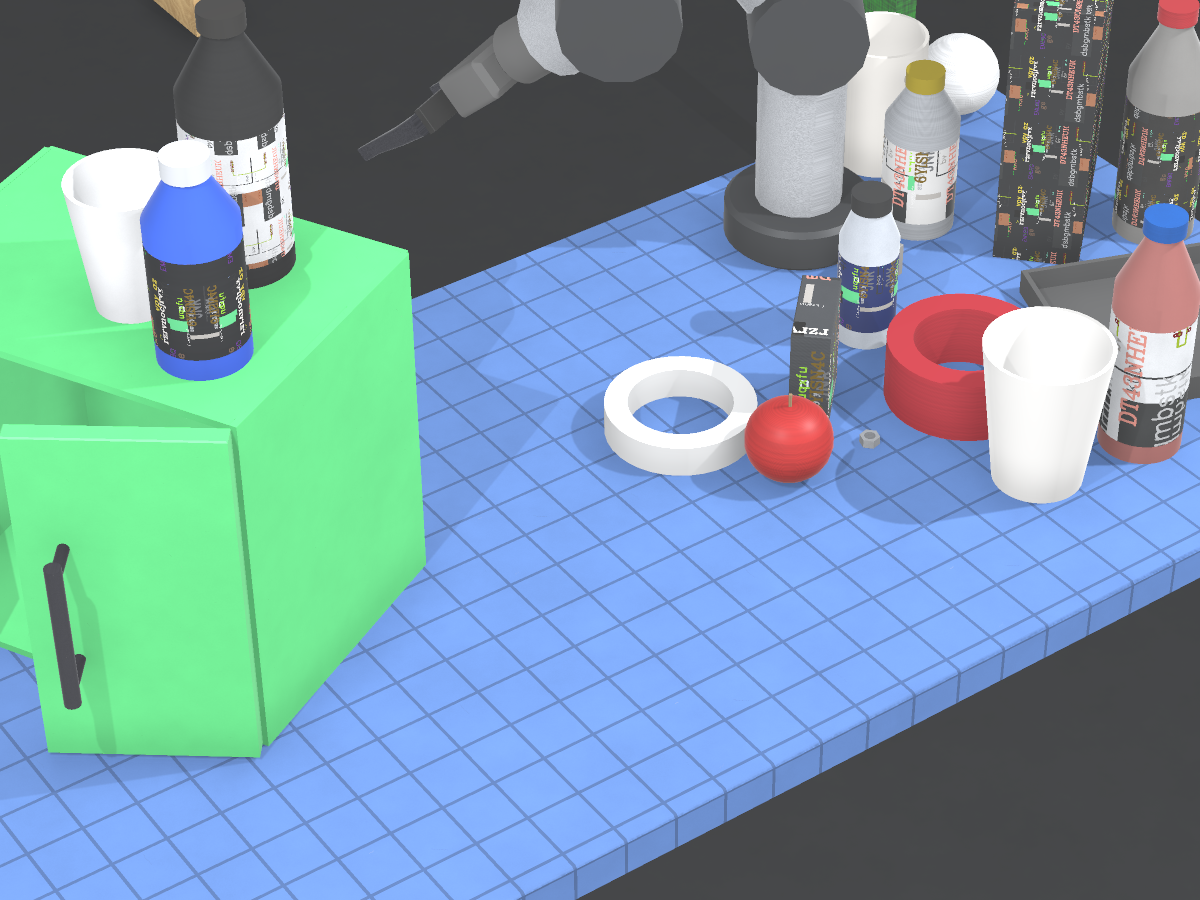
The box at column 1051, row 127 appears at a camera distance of 2.32 metres.
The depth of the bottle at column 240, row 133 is 1.86 metres.
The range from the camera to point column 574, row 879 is 1.90 metres.
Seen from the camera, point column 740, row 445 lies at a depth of 2.20 metres.
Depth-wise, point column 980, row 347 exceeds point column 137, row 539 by 0.42 metres.
